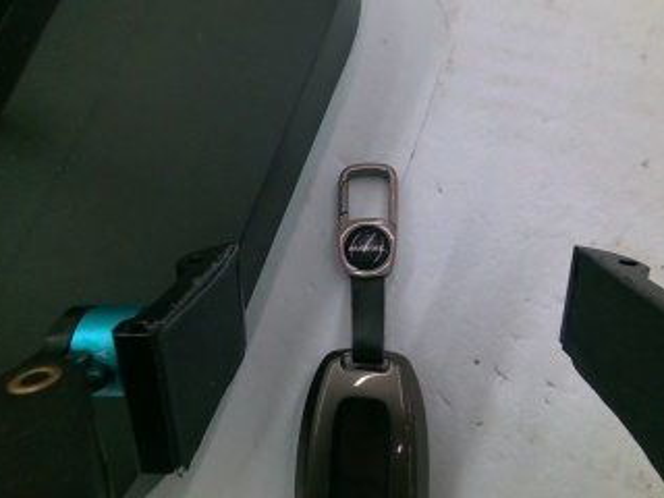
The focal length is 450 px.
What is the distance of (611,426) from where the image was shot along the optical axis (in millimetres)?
141

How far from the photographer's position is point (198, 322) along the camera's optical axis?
79mm

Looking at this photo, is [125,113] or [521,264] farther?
[125,113]

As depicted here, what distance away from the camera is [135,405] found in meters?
0.069

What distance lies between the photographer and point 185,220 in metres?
0.175

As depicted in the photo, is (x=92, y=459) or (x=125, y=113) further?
(x=125, y=113)

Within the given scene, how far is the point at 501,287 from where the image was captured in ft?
0.505

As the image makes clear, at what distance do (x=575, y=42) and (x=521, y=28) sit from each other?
0.021 m

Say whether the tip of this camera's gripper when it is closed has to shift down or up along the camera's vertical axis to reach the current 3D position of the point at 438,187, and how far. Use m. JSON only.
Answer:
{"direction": "up", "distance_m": 0.030}

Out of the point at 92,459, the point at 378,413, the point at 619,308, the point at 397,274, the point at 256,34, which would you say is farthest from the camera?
the point at 256,34

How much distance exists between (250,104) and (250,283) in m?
0.072

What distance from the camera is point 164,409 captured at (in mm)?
69

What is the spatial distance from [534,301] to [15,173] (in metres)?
0.208

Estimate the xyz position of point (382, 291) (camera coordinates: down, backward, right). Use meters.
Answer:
(0.014, -0.153, 0.017)

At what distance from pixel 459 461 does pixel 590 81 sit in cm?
14.5

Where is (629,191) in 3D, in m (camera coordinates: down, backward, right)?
(-0.020, -0.153, 0.106)

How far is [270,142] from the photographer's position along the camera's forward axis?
175 mm

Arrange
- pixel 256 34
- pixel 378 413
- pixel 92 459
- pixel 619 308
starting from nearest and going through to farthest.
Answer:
pixel 92 459
pixel 619 308
pixel 378 413
pixel 256 34

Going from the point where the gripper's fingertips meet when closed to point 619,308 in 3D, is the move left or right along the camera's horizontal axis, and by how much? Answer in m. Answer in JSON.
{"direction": "right", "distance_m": 0.035}

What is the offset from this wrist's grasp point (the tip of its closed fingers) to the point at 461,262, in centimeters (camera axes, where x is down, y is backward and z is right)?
(-0.3, -4.5, 3.0)

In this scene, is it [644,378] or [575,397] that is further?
[575,397]

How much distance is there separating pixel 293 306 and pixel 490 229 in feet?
0.249

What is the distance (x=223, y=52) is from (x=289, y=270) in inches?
3.72

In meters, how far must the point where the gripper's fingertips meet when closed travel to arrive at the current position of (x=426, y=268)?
0.050

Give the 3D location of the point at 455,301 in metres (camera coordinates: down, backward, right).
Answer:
(0.019, -0.155, 0.043)

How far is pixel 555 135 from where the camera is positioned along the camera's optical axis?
0.528 feet

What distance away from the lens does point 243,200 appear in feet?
0.567
